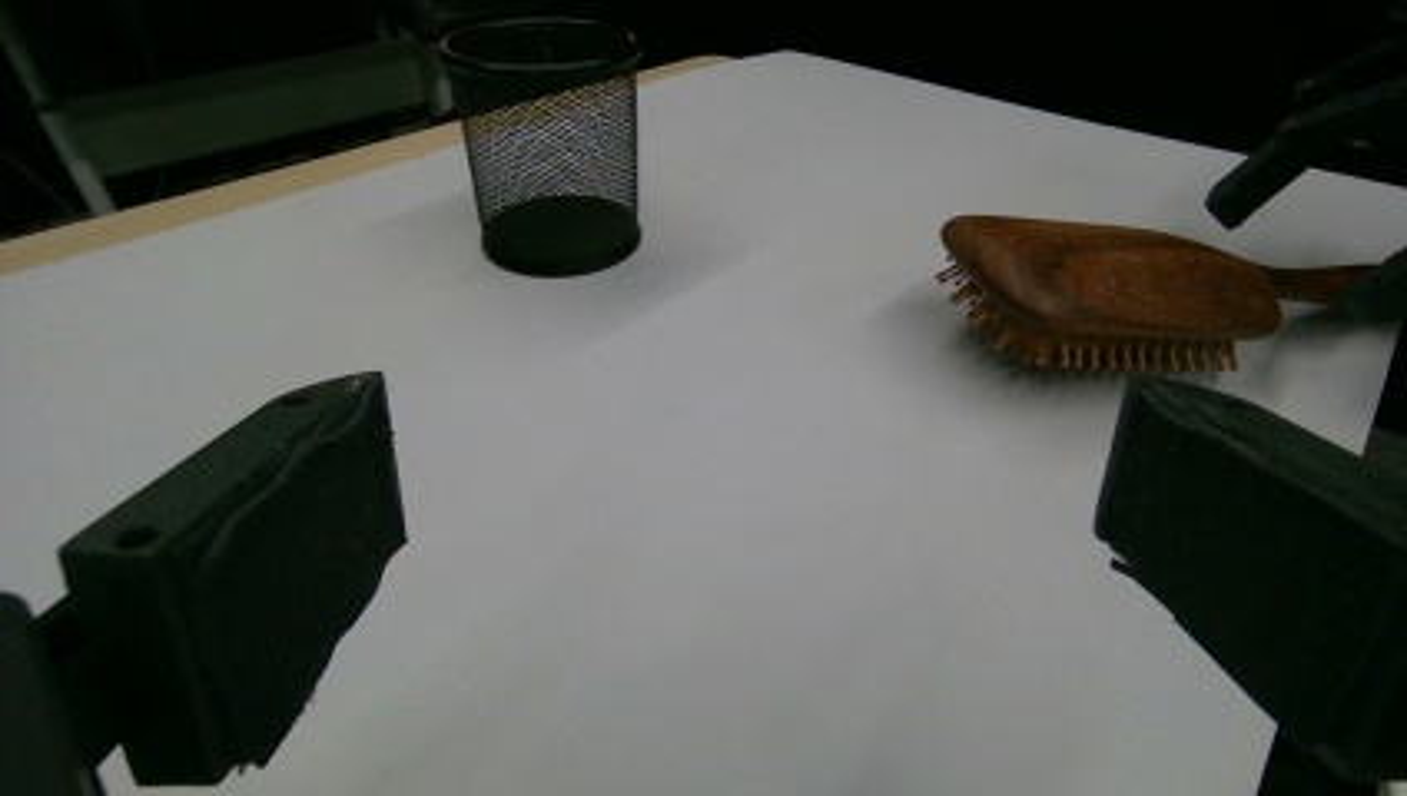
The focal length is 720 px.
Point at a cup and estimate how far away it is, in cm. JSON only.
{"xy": [545, 140], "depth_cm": 31.1}
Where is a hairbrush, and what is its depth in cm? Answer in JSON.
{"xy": [1113, 283], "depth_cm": 27.2}
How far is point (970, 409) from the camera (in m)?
0.284
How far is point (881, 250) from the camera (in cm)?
38.3
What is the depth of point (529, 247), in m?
0.345
